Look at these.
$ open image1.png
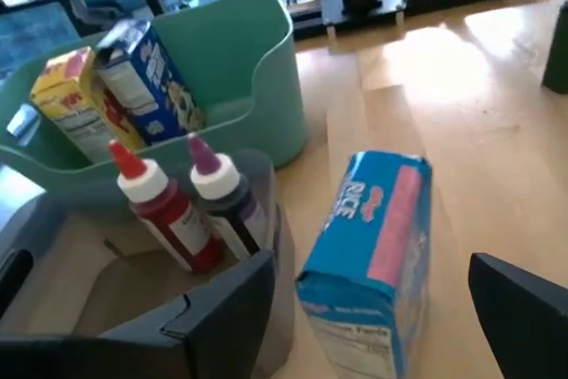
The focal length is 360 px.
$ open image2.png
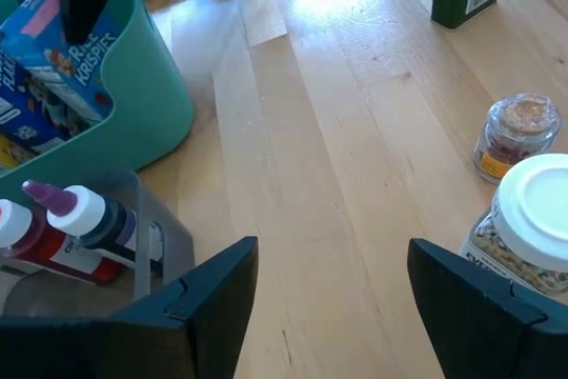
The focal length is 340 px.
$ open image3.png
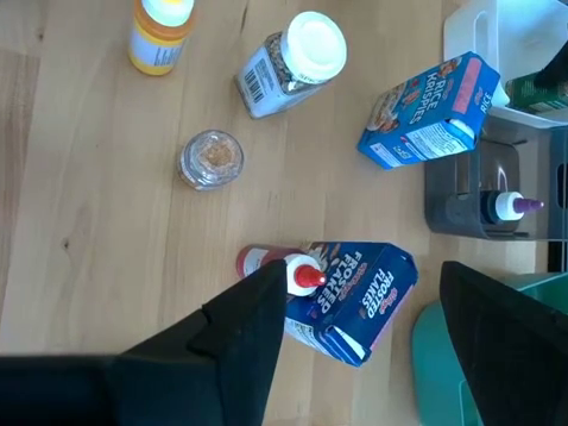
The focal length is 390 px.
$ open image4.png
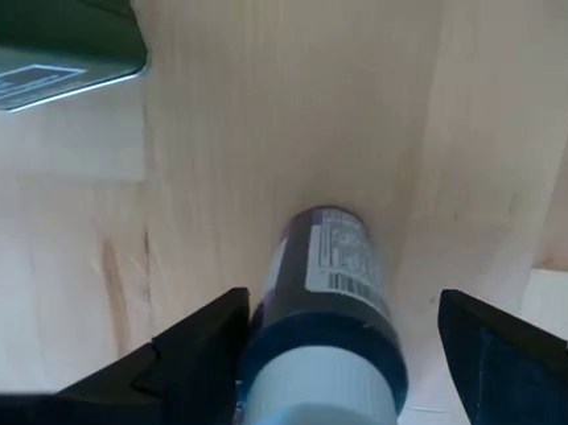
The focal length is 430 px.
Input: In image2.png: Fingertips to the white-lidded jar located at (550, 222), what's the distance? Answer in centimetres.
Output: The gap is 8.2 cm.
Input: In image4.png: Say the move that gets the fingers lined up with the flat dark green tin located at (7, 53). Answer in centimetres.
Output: 6.8 cm left and 6.0 cm up to line up with the flat dark green tin located at (7, 53).
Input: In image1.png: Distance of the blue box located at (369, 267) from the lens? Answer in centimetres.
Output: 12.4 cm, roughly.
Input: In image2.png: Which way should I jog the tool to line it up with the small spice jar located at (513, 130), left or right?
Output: Pretty sure it's right.
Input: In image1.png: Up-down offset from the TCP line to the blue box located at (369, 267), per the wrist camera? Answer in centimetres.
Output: Offset is 0.8 cm down.
